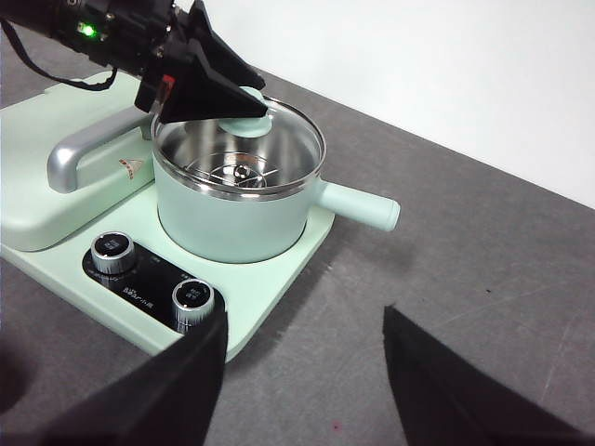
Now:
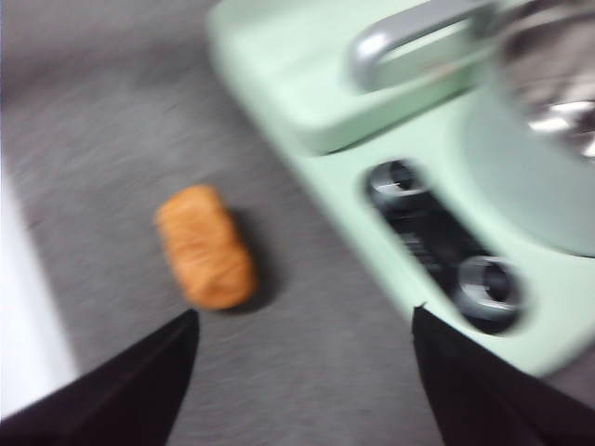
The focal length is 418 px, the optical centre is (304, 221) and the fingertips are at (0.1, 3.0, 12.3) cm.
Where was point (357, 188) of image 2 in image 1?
[84, 265]
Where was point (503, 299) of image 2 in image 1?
[203, 303]
